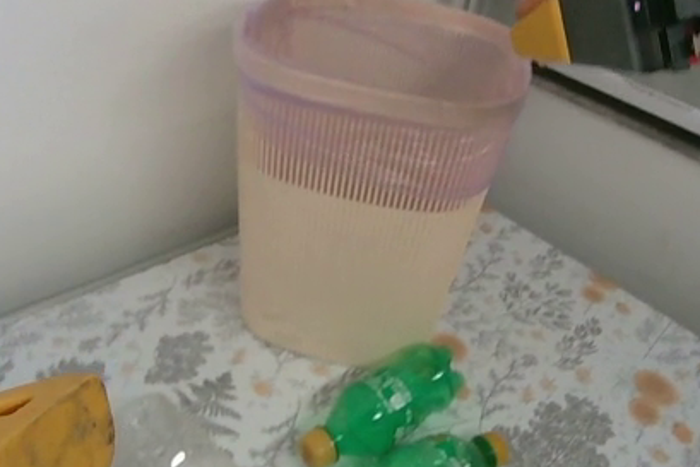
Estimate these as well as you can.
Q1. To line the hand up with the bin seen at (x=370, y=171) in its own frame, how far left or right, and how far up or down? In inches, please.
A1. You'd move 1.0 in to the left and 6.2 in down.

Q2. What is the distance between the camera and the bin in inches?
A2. About 20.0 in from the camera.

